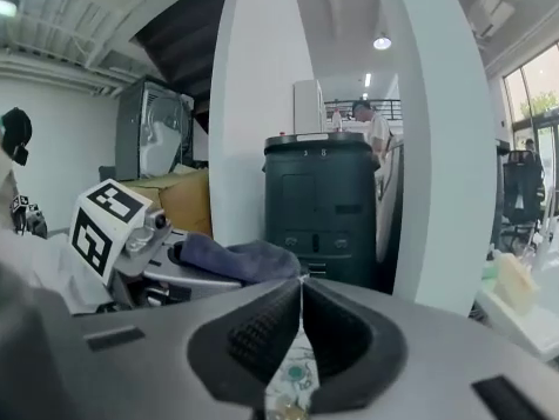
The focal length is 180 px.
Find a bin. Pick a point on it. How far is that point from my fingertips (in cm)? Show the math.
Where the fingertips would meet: pixel (288, 275), depth ~ 10.7 cm
Bin: pixel (324, 204), depth ~ 74.5 cm
Ahead = object depth - fingertip depth = 74.5 - 10.7 = 63.8 cm
Right of the fingertips ~ 11.4 cm
Down from the fingertips ~ 0.0 cm
Straight-line distance = sqrt(ahead**2 + right**2 + down**2) = sqrt(63.8**2 + 11.4**2 + 0.0**2) = 64.8 cm
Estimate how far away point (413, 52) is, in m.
0.369
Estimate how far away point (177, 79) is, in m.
1.642
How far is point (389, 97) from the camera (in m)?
4.576
